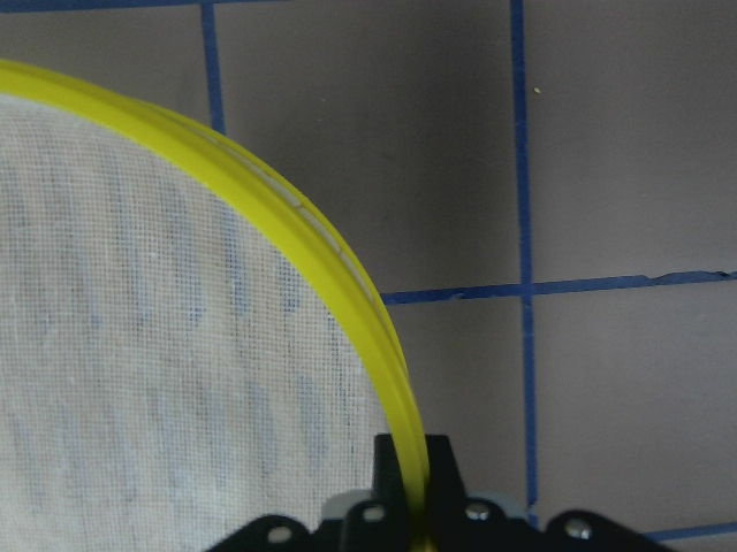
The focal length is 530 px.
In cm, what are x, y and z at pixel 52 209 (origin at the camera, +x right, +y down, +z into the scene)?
(-9.3, -1.8, 15.3)

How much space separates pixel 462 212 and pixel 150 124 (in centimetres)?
36.2

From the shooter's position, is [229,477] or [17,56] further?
[17,56]

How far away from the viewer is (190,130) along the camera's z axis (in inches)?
3.49

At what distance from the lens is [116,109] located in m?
0.086

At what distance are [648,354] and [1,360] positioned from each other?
0.463m

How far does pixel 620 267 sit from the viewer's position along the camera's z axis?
1.467ft

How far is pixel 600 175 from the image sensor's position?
435 millimetres

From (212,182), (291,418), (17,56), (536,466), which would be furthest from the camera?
(536,466)

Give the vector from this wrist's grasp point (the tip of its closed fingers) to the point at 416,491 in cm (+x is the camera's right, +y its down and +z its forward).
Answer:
(-0.1, -0.6, -2.8)

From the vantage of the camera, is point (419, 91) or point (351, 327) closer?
point (351, 327)

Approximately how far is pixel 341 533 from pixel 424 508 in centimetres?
2.8

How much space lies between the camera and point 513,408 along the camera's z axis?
45.8 centimetres

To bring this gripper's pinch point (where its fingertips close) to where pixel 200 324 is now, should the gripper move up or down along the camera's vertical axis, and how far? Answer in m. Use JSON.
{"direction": "up", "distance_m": 0.044}

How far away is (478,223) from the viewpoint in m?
0.433

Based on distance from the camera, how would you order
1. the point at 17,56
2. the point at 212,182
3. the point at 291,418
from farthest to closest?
1. the point at 17,56
2. the point at 291,418
3. the point at 212,182

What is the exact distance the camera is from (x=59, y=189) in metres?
0.150

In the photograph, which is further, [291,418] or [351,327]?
[291,418]

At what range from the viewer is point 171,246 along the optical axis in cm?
15.3

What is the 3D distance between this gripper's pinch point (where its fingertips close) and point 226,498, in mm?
59

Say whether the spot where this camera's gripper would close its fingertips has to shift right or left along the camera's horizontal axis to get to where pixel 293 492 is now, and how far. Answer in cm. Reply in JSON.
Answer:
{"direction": "left", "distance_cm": 3.6}

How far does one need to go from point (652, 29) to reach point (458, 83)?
16.2cm

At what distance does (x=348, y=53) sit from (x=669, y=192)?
0.286m

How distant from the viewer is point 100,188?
15.0 cm

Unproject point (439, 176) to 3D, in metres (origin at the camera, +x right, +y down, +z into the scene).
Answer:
(0.051, -0.077, 0.425)

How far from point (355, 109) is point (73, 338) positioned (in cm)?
29.8

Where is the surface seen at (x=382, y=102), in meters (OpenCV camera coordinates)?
(0.006, -0.132, 0.414)
